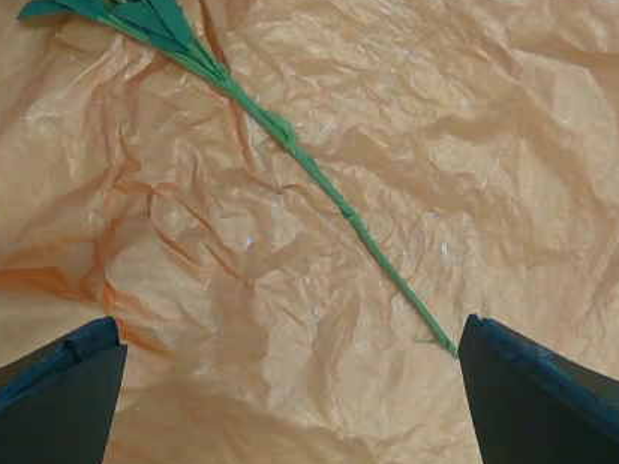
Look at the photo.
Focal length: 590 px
Not the pixel distance, the real one: how far is point column 438, row 448 from the leafy stem located at column 325, row 189? Reply in plain English.
=> Roughly 16.2 centimeters.
What's the distance between point column 477, row 93 and point column 549, row 334? Reply in plain English.
=> It's about 14.5 centimeters.
is the leafy stem located at column 325, row 189 further away than 20 centimeters from cam
(yes/no)
=> Yes.
What's the camera's distance to point column 477, row 93? Reply in plain English.
=> Roughly 33.9 centimeters from the viewpoint.
From where this photo was taken, how far away is point column 278, row 355? Reply in plain English.
=> Point column 278, row 355 sits about 32.6 centimeters away.
Point column 144, row 89 — depth? Reply in plain English.
=> The camera is 31.7 centimeters from point column 144, row 89.
